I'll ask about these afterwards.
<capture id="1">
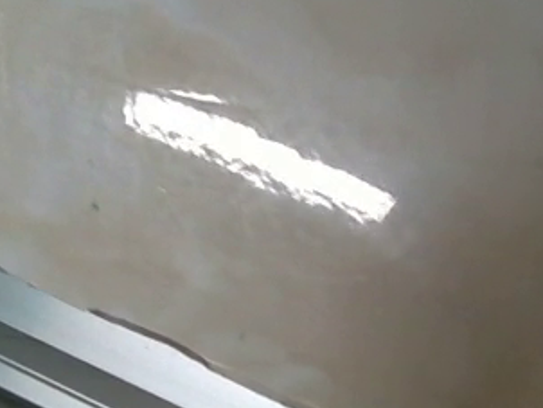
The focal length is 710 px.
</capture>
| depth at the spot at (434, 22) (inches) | 3.3 |
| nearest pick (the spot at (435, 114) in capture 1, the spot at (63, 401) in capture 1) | spot at (435, 114) in capture 1 |
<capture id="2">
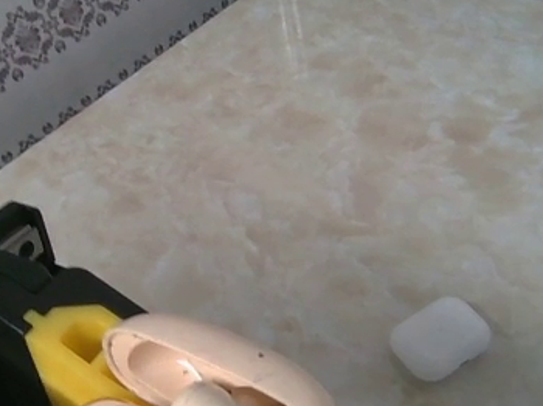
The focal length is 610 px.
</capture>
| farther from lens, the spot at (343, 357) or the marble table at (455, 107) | marble table at (455, 107) |
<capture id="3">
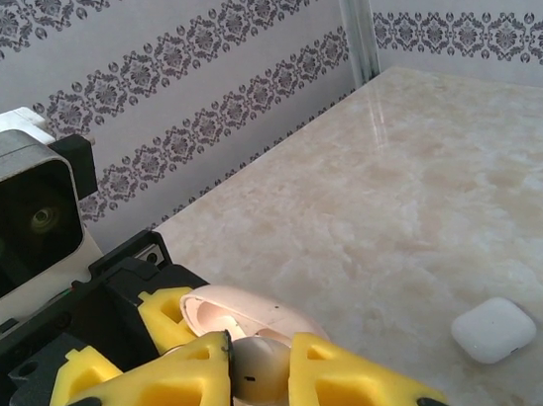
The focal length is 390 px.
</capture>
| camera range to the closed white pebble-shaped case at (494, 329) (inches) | 12.8 |
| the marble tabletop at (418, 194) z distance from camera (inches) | 19.6 |
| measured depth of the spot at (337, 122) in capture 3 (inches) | 27.3 |
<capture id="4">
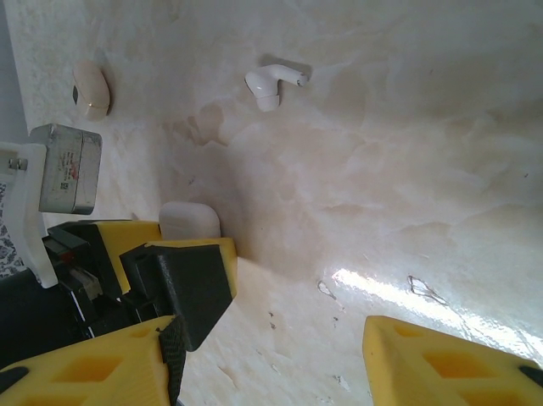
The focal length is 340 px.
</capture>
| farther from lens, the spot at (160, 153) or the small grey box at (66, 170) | spot at (160, 153) |
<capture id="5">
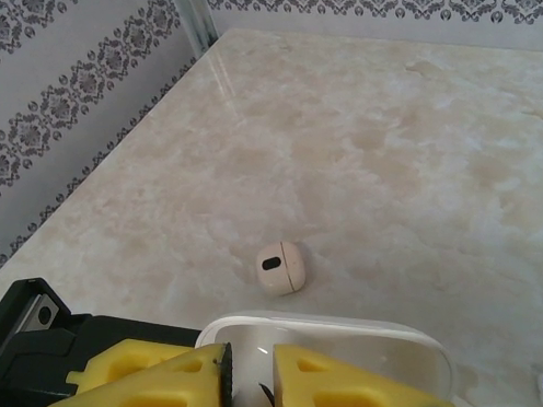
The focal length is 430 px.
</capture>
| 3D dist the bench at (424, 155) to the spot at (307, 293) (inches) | 8.1 |
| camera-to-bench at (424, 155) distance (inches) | 19.0 |
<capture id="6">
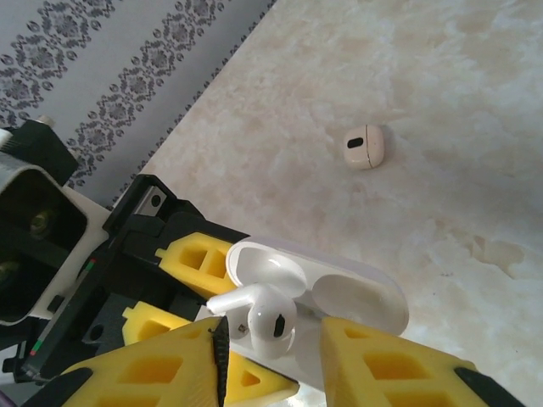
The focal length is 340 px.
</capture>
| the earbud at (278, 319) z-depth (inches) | 3.8 |
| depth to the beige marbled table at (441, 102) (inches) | 14.6 |
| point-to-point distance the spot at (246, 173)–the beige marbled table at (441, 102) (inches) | 10.2 |
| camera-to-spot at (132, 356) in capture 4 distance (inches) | 2.7 |
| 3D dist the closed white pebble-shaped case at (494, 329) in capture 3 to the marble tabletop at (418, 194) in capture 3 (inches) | 8.2 |
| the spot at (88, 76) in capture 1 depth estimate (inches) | 4.1 |
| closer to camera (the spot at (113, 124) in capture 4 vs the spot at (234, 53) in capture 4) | spot at (234, 53) in capture 4 |
